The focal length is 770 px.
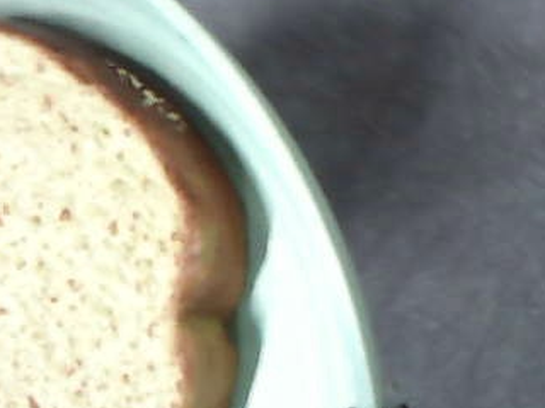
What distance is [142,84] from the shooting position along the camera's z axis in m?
0.169

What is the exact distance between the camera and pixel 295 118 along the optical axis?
0.268m

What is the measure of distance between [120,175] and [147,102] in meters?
0.016

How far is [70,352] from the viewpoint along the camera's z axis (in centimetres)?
17.7

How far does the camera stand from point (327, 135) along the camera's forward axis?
261mm

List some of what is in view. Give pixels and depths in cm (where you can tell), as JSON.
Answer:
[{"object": "bread", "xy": [9, 301], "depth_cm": 18.5}, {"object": "plate", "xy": [312, 301]}]

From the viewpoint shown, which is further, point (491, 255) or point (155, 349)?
point (491, 255)

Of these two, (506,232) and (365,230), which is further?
(365,230)

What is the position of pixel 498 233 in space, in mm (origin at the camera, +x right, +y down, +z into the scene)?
(68, 9, 228)

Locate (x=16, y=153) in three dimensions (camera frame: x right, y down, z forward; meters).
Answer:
(-0.055, -0.010, 0.178)

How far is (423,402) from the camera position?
0.229 meters

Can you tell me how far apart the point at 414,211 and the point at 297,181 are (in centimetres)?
12.9

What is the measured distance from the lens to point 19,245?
0.181 m

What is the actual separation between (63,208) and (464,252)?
11.9 centimetres

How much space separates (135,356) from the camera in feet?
0.548

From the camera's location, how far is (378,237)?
0.245 meters

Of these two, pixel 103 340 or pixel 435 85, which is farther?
pixel 435 85

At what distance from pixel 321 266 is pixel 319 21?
17.1 centimetres
